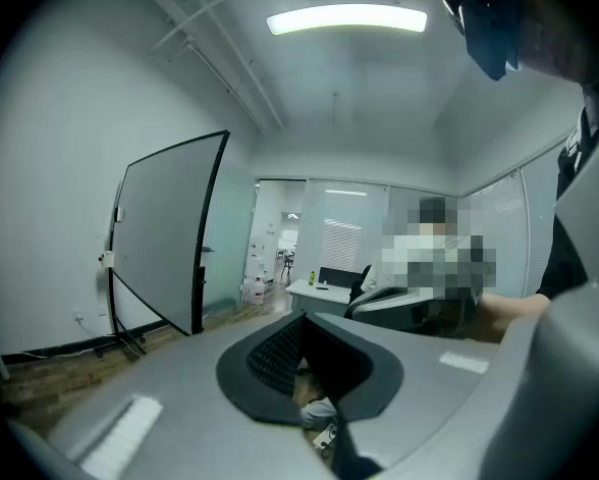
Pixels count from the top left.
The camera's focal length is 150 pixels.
What distance separates the spot at pixel (406, 169) from the spot at pixel (166, 249)?
a) 6.07 m b) 2.95 m
b

camera distance: the spot at pixel (166, 249) less than the spot at pixel (222, 208)?
a) No b) Yes
b

Which one's further back, the spot at pixel (406, 169) or the spot at pixel (250, 299)?
a) the spot at pixel (406, 169) b) the spot at pixel (250, 299)
b

What's the depth of the spot at pixel (167, 283) in this frame?
a) 0.32 m b) 0.56 m c) 0.98 m d) 1.70 m
b

In the actual world, the spot at pixel (312, 180) is how far from the spot at pixel (222, 208)?
a) 1.47 m b) 2.46 m c) 4.13 m d) 6.93 m
a

Has the spot at pixel (225, 258) got more than 6 m of space between it and the camera?
a) Yes b) No
b

If I'm looking through this camera, how far away is the spot at pixel (312, 180)?
a) 3.70 m b) 1.56 m c) 2.40 m d) 5.69 m
c

Distance, the spot at pixel (225, 258) to the spot at pixel (167, 283)?
a) 1.16 m b) 1.85 m c) 2.96 m
b

